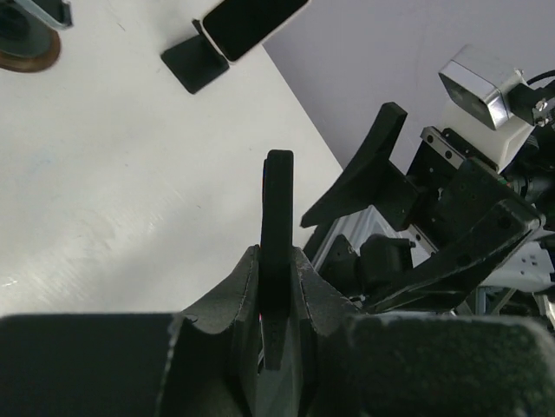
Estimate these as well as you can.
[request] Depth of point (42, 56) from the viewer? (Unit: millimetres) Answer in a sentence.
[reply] Along the camera's viewing axis, point (42, 56) is 351 millimetres out.
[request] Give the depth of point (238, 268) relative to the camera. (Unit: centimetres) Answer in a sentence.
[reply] Measured from the camera, point (238, 268) is 11.2 centimetres away.
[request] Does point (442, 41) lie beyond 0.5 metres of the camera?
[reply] Yes.
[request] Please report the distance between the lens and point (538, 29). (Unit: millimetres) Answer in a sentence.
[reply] Seen from the camera, point (538, 29) lies at a depth of 534 millimetres.
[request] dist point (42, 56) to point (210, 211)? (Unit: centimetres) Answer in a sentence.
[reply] A string stretched from point (42, 56) to point (210, 211) would measure 24.7 centimetres.
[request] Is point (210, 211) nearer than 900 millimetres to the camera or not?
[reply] Yes.
